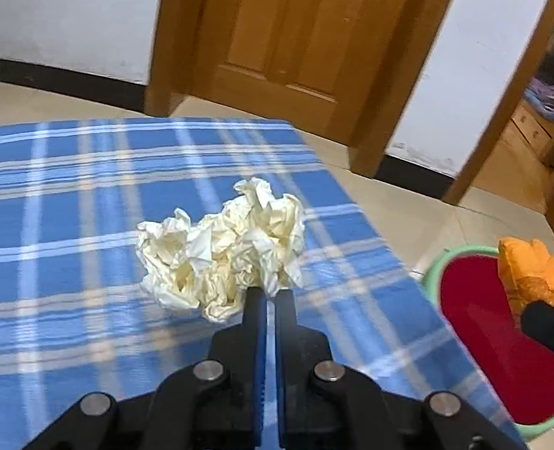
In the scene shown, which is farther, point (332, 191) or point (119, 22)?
point (119, 22)

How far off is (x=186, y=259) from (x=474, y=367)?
24.3 cm

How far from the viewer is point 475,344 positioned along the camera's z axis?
476mm

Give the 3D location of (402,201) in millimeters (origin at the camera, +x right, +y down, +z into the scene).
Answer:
(508, -92, 1430)

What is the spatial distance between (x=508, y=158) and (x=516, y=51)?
1.55m

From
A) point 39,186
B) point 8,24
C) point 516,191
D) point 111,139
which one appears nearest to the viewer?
point 39,186

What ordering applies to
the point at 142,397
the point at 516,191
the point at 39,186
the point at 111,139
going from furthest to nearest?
the point at 516,191 → the point at 111,139 → the point at 39,186 → the point at 142,397

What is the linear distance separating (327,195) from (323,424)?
0.30 metres

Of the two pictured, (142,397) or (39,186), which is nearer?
(142,397)

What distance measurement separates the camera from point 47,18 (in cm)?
112.7

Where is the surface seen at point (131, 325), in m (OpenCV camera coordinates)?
(-0.088, 0.062, 0.206)

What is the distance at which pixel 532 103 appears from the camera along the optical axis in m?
2.83

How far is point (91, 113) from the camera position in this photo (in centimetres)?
131.9

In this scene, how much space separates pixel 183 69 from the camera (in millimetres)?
1388

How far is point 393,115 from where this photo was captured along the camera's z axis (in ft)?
4.22

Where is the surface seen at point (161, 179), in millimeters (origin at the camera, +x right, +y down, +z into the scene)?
(-102, -40, 310)

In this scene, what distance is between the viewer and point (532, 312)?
144mm

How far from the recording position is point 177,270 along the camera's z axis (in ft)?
0.44

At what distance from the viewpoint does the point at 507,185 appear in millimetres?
1909

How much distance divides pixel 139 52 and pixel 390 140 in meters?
1.04

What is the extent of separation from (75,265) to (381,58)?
143.9 cm

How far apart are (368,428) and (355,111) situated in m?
1.58
